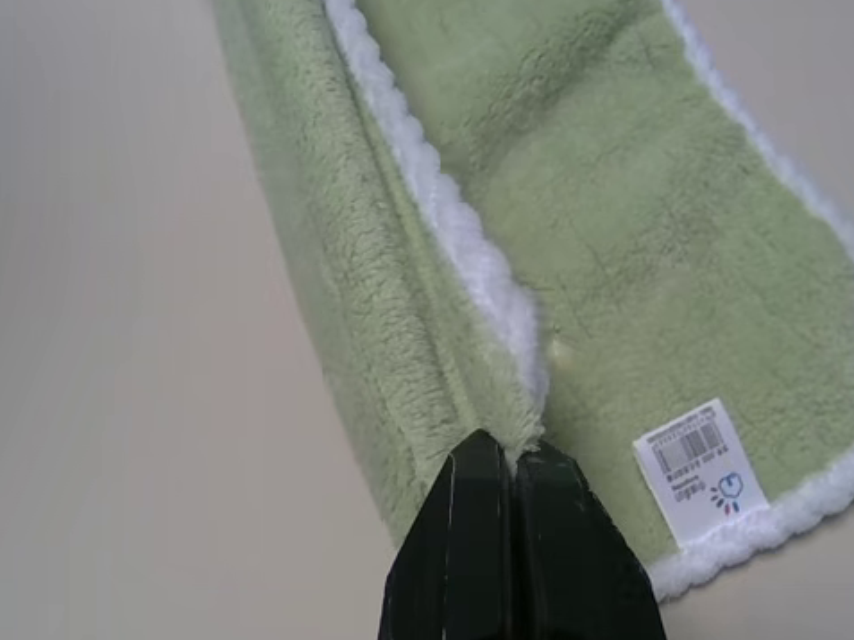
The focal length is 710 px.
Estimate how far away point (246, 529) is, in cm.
18.3
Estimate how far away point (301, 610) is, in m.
0.176
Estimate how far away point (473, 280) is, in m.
0.148
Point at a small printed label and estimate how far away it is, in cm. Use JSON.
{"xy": [702, 470], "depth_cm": 17.3}
